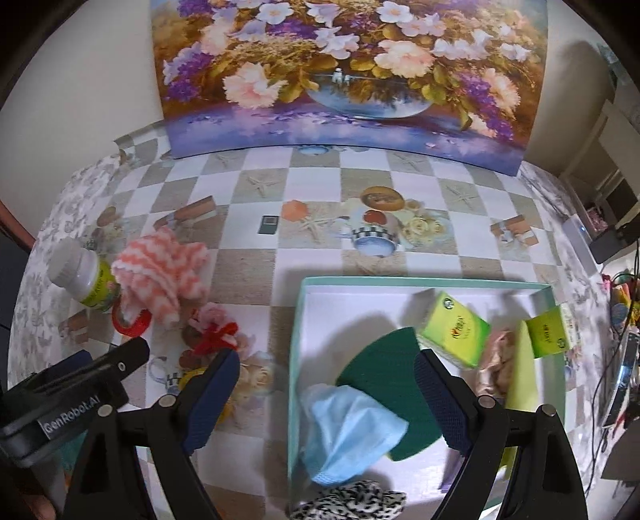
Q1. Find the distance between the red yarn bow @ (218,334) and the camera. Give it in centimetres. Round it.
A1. around 20 centimetres

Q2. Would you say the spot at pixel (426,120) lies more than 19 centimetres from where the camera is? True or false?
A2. true

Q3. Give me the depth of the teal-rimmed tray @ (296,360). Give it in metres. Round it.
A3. around 0.19 metres

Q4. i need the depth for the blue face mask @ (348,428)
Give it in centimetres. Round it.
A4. around 14 centimetres

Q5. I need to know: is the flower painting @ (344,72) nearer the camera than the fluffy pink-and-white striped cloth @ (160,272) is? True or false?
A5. false

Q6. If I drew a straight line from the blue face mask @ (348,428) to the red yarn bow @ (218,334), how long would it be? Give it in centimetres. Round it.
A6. around 13 centimetres

